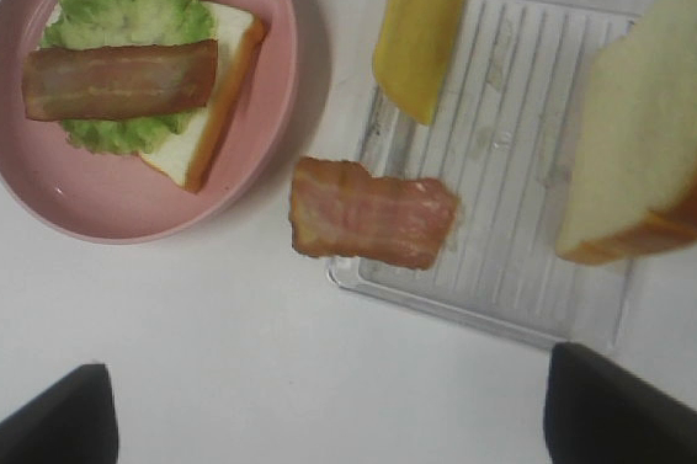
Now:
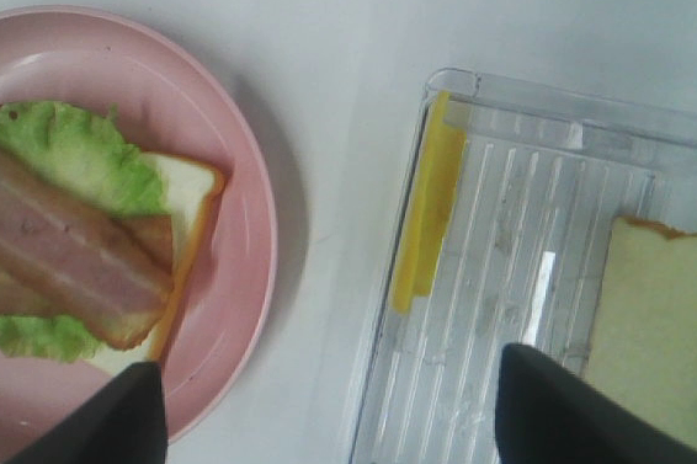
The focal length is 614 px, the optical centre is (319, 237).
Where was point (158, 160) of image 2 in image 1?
[213, 5]
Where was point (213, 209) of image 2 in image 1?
[254, 54]
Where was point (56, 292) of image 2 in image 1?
[127, 101]
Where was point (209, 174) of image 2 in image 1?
[250, 15]
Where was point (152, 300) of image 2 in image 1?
[195, 97]
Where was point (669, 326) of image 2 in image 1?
[617, 97]
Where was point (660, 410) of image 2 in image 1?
[605, 161]
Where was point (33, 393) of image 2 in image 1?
[104, 198]
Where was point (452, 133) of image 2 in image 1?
out of view
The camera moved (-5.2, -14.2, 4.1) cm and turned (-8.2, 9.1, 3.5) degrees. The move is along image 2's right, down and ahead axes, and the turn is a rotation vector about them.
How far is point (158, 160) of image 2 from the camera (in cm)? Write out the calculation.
Same point in image 1: (213, 5)
Lens distortion: small
Without the rotation = (213, 5) rotated by (8.2, -9.1, -3.5) degrees = (79, -105)
Disparity in y = -105 - 160 = -265 px
Pixels from centre = -105 - 237 = -342 px
Depth = (focal length * move down - pixels from centre * move ahead) / disparity = (614 * (-14.2) - (-342) * 4.1) / (-265) = (-8718.8 - (-1402.2)) / (-265) = -7316.6 / (-265) = 27.6 cm
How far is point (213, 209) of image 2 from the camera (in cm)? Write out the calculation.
Same point in image 1: (254, 54)
Lens distortion: small
Without the rotation = (254, 54) rotated by (8.2, -9.1, -3.5) degrees = (131, -47)
Disparity in y = -47 - 209 = -256 px
Pixels from centre = -47 - 237 = -284 px
Depth = (focal length * move down - pixels from centre * move ahead) / disparity = (614 * (-14.2) - (-284) * 4.1) / (-256) = (-8718.8 - (-1164.4)) / (-256) = -7554.4 / (-256) = 29.5 cm
